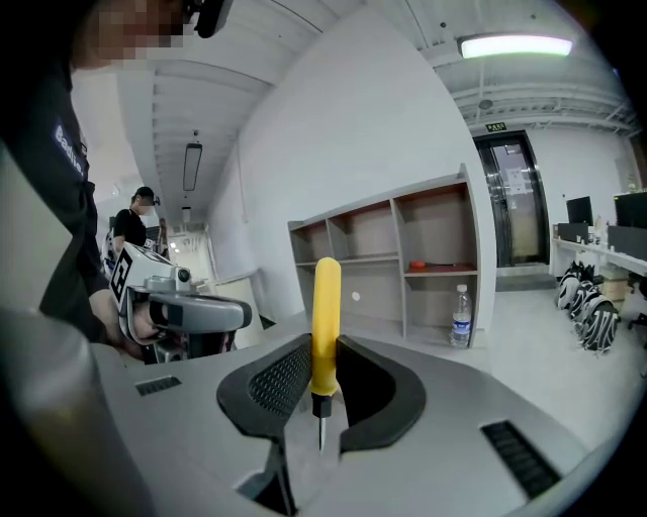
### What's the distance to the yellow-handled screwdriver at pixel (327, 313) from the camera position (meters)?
around 0.104 m

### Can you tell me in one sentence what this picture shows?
A gripper's dark jaws hold a yellow-handled screwdriver upright in a white-walled room with a shelf unit, a door, desks with monitors and people on the left.

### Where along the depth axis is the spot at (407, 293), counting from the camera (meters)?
around 0.555 m

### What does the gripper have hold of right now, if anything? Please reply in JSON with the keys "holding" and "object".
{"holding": true, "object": "yellow-handled screwdriver"}

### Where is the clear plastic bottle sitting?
In the shelf unit, at its lower right

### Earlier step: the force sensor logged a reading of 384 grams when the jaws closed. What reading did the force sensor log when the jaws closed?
The force sensor logged 384 grams.

